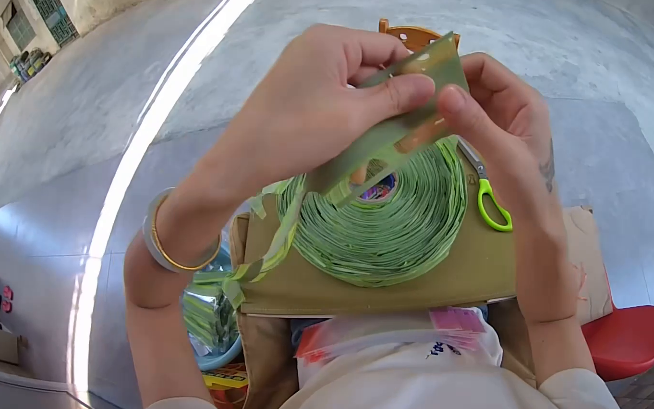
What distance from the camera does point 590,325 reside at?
1.394 feet

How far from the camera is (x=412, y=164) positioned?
452mm

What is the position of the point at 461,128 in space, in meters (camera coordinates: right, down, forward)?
(0.068, -0.039, 0.136)

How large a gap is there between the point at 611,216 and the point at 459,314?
3.448 ft

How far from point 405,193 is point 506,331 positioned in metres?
0.318

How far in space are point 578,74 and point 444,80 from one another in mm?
2090

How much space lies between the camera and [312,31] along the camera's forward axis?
121mm

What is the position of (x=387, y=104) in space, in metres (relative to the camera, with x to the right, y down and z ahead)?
(0.028, -0.049, 0.135)

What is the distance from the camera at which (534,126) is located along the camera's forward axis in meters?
0.130

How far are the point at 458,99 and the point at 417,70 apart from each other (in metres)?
0.029

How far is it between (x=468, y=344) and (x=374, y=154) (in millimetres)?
328

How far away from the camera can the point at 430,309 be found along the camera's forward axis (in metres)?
0.404

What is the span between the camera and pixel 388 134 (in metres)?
0.153

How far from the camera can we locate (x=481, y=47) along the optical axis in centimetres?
140.2

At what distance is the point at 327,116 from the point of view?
4.84 inches

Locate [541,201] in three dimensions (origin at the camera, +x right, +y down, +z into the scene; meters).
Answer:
(0.126, -0.001, 0.141)

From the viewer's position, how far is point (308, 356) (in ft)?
1.280

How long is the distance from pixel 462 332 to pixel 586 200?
3.508ft
